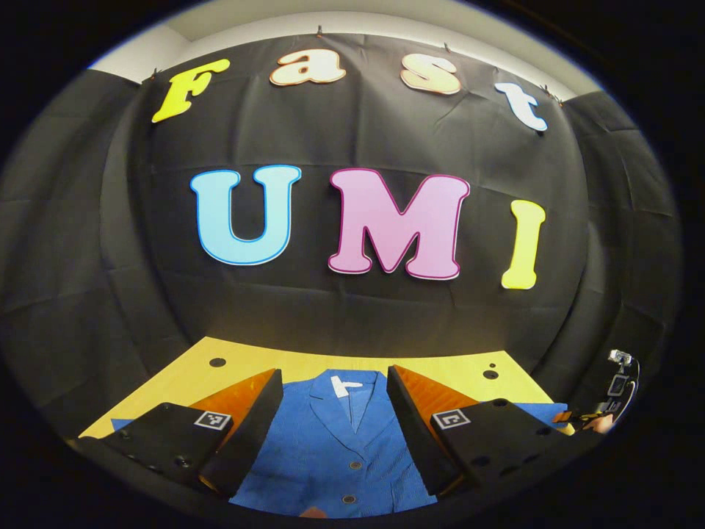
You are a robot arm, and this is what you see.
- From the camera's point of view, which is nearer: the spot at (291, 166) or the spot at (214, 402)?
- The spot at (214, 402) is the nearer one.
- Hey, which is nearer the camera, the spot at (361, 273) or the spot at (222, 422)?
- Looks like the spot at (222, 422).
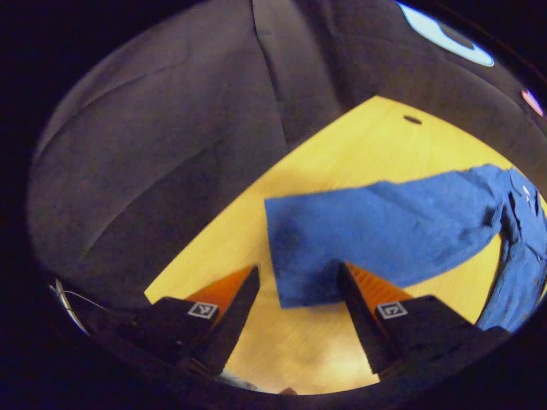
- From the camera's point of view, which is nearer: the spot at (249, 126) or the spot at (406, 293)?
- The spot at (406, 293) is the nearer one.
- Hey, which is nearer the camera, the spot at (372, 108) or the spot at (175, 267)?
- Looks like the spot at (175, 267).
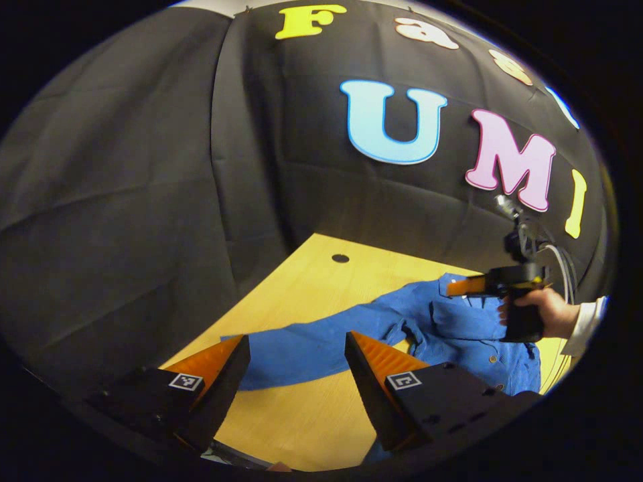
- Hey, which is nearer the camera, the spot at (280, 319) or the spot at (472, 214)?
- Looks like the spot at (280, 319).
